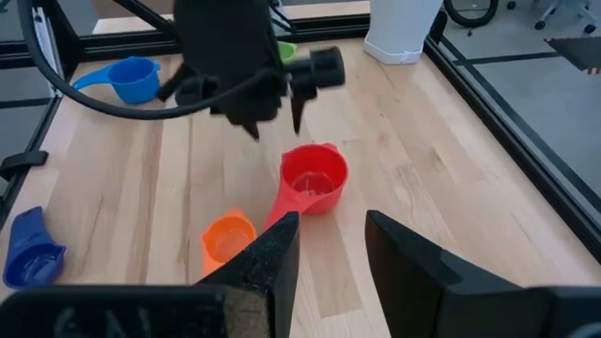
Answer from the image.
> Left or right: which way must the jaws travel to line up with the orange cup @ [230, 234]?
left
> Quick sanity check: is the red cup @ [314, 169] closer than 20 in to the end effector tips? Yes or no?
yes
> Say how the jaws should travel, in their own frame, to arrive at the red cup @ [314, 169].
0.2 in right; 3.6 in down; 11.9 in forward
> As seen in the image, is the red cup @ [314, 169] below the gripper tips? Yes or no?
no
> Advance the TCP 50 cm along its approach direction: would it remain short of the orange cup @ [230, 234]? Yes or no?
no
